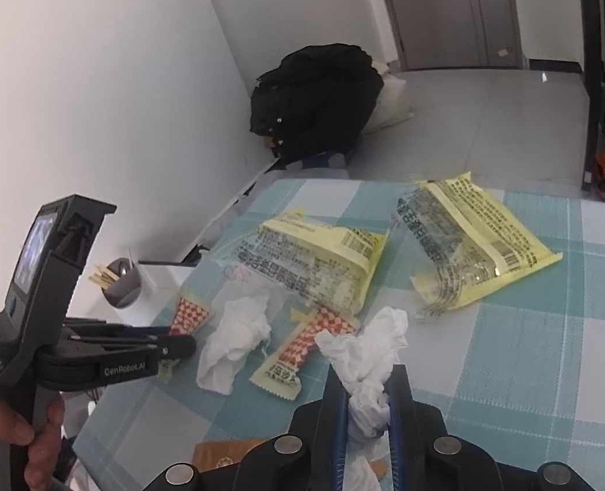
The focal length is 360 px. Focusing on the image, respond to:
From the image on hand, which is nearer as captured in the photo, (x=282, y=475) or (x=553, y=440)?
(x=282, y=475)

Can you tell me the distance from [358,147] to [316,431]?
1456 millimetres

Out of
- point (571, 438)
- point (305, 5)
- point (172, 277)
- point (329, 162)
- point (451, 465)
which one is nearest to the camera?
point (451, 465)

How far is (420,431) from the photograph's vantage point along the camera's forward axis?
0.075 meters

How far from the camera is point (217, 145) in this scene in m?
1.185

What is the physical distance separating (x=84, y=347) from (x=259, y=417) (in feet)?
0.392

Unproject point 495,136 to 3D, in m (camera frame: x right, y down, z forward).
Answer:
(0.726, -0.447, 1.194)

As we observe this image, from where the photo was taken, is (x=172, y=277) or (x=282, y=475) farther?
(x=172, y=277)

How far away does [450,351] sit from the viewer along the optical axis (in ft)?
0.643

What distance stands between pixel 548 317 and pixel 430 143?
1240 mm

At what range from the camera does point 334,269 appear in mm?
246

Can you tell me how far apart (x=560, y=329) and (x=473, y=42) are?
236.7cm

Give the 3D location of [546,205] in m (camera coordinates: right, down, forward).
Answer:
(0.203, -0.039, 0.250)

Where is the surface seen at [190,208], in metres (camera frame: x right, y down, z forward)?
(-0.369, -0.125, 1.126)

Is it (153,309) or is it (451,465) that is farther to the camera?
(153,309)

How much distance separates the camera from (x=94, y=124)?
2.700ft

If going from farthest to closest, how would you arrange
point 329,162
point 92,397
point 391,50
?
1. point 391,50
2. point 329,162
3. point 92,397

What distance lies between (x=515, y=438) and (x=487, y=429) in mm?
17

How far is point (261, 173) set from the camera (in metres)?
1.367

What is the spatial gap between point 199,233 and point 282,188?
0.805 metres

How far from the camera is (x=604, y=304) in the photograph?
0.166 metres

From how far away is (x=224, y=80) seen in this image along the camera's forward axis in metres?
1.159

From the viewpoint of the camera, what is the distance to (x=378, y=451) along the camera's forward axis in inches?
4.19
